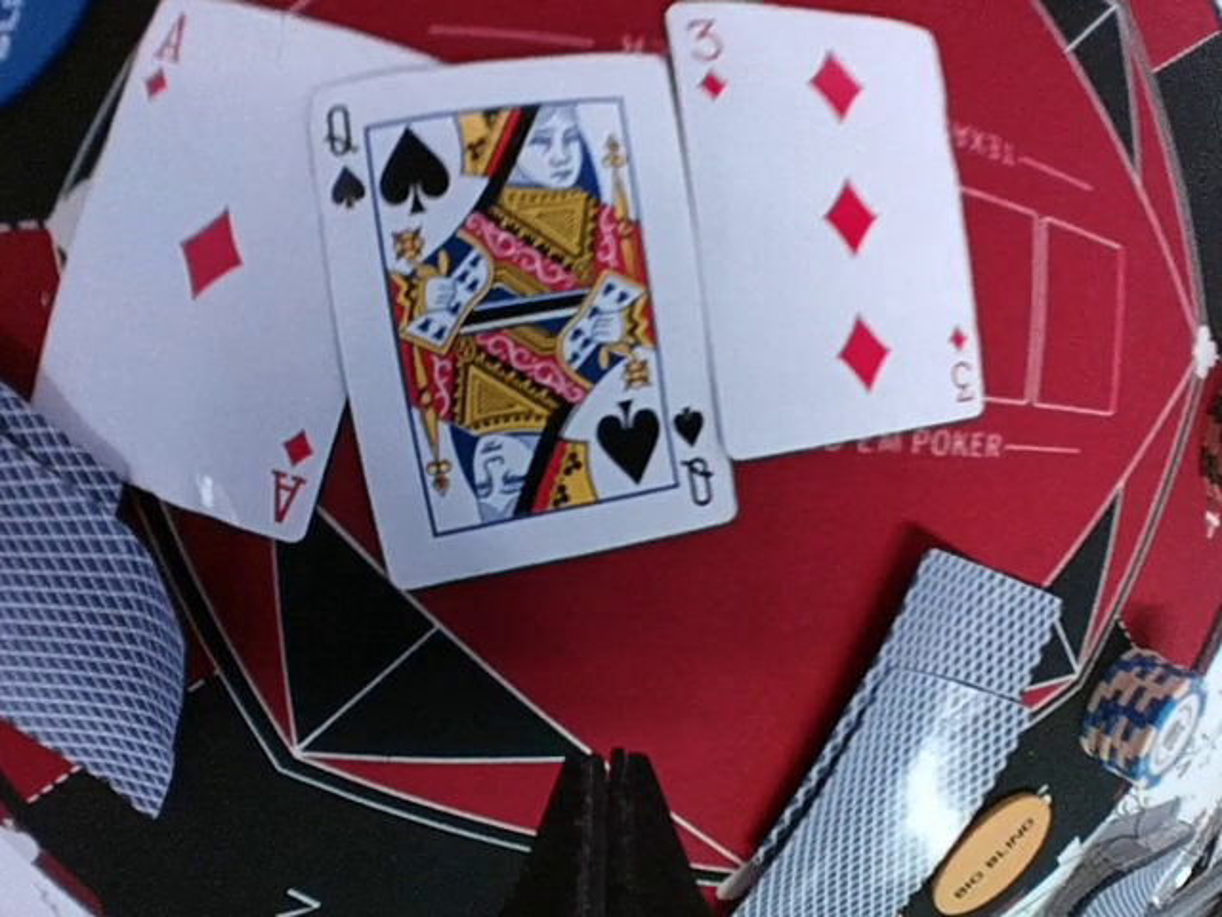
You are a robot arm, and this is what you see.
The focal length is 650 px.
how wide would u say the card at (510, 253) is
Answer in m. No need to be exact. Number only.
0.06
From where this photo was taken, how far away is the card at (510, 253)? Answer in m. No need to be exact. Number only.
0.10
